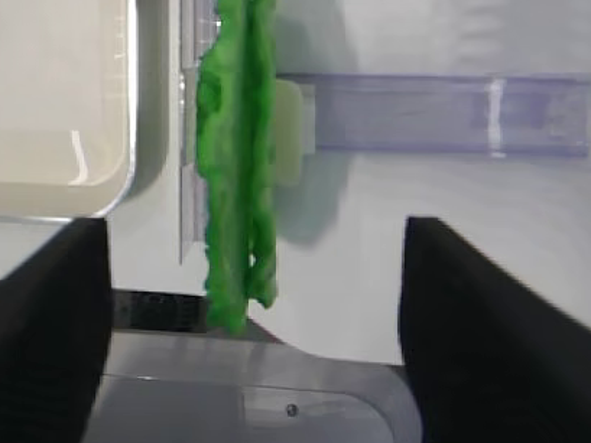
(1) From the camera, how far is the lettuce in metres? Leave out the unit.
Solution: 0.196
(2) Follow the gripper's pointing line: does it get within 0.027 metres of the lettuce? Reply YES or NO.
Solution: YES
